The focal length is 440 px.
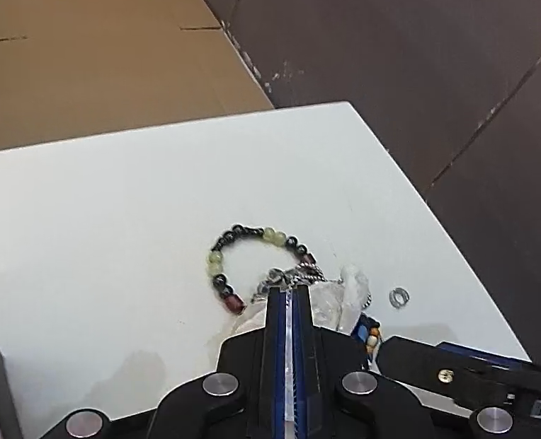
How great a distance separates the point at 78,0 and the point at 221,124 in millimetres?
1060

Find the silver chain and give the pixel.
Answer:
(294, 278)

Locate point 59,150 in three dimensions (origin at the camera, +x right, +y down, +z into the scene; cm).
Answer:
(-13.0, -4.0, 24.3)

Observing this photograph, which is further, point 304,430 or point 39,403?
point 39,403

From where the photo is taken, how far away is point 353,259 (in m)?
0.281

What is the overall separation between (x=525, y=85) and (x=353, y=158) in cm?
40.8

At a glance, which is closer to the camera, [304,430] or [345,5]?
[304,430]

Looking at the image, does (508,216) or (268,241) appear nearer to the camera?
(268,241)

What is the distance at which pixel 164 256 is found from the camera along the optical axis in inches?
9.21

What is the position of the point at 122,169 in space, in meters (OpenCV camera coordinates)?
(-0.091, -0.030, 0.254)

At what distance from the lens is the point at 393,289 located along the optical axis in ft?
0.909

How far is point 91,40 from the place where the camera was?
0.973 m

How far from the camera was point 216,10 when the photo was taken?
1209mm

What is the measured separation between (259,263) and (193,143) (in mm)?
95

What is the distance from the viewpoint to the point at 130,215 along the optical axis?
240mm

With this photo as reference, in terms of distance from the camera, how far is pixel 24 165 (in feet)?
0.748

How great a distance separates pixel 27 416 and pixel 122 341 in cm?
6.2

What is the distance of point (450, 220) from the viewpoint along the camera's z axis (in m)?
0.719

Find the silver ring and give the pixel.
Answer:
(400, 297)
